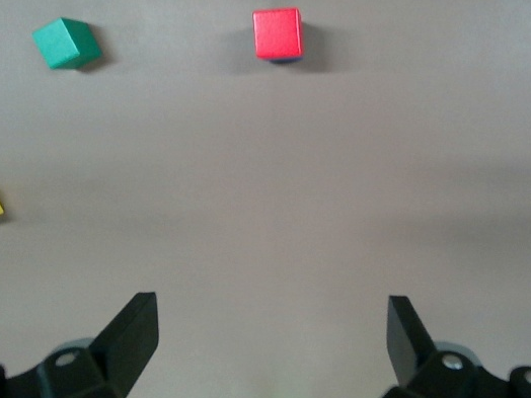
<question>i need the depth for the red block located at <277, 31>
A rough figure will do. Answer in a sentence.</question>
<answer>From the viewpoint of this photo, the red block located at <277, 31> is 42 centimetres away.</answer>
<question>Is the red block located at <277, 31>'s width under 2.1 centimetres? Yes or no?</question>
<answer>No</answer>
